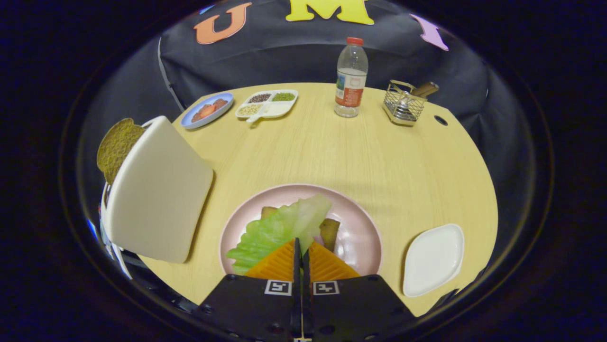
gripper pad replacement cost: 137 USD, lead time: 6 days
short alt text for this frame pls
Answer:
Gripper over lettuce on a plate
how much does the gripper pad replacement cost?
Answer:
The gripper pad replacement costs 137 USD.
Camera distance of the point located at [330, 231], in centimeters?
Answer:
The camera is 17.6 cm from the point located at [330, 231].
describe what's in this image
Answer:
A fisheye wrist view of a pale wooden table with a gripper at a pink plate of food, plus a bottle, a small wire basket, a divided dish and a white toaster-like appliance around it.
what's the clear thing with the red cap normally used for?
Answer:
Holding drinks
